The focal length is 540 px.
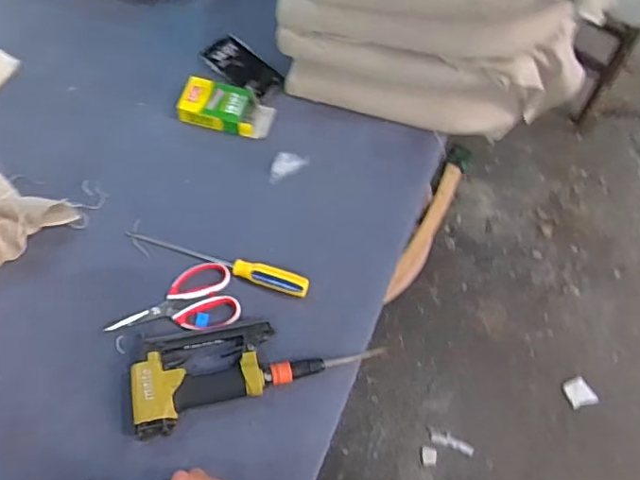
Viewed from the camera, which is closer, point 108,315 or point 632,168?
point 108,315

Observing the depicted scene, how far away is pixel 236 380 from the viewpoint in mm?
720

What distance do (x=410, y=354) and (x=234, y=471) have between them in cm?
97.0

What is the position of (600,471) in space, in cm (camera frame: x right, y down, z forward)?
(70.7, 58.6, 137.8)

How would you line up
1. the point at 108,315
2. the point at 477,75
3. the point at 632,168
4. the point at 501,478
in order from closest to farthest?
the point at 108,315
the point at 477,75
the point at 501,478
the point at 632,168

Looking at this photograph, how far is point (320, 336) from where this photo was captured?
789 millimetres

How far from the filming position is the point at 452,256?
1680 mm

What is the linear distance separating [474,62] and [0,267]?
79.3cm

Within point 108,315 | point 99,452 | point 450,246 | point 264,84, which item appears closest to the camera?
point 99,452

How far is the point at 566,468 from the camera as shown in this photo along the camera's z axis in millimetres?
1419

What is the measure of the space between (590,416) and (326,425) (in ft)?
3.42

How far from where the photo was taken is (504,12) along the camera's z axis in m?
0.79

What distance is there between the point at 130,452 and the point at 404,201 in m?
0.55

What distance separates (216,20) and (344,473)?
1112 millimetres

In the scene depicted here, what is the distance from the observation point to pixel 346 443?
142.1 centimetres

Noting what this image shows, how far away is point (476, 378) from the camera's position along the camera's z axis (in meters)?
1.54

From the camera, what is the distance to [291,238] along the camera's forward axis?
874 mm

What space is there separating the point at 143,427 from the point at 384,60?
665mm

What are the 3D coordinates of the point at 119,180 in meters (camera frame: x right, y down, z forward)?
(-0.329, -0.098, 0.876)

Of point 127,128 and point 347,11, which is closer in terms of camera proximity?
point 347,11

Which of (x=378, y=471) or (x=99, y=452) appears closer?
(x=99, y=452)

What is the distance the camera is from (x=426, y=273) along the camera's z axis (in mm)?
1692

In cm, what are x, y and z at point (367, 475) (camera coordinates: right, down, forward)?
(12.1, 61.0, 139.3)
